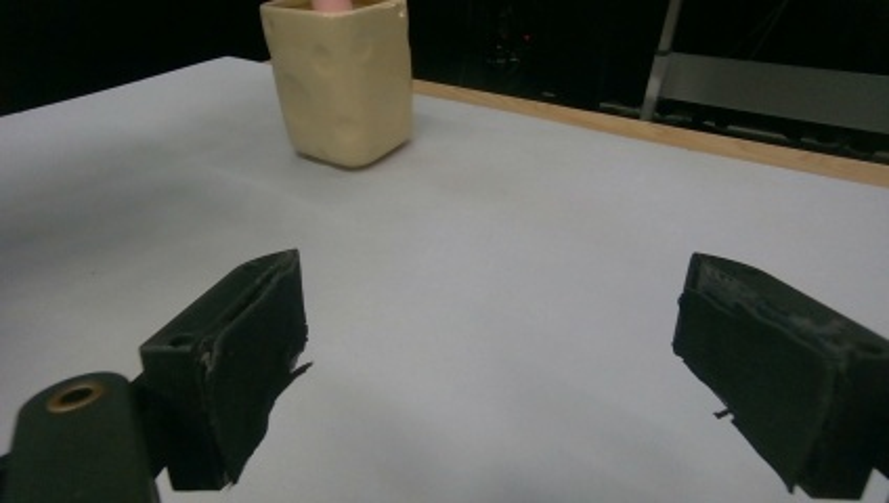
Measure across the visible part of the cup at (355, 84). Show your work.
Actual span ≈ 10.0 cm
Edges: (275, 84), (412, 84)
Apparent span = 412 − 275 = 137 px
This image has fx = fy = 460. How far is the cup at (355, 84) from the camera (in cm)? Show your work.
Distance from the camera = focal length × actual span ÷ apparent span = 460 × 10.0 ÷ 137 = 33.6 cm
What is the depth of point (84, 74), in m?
0.815
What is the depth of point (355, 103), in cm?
31.5
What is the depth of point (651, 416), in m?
0.179
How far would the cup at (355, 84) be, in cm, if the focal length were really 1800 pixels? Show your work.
Distance from the camera = focal length × actual span ÷ apparent span = 1800 × 10.0 ÷ 137 = 131.4 cm
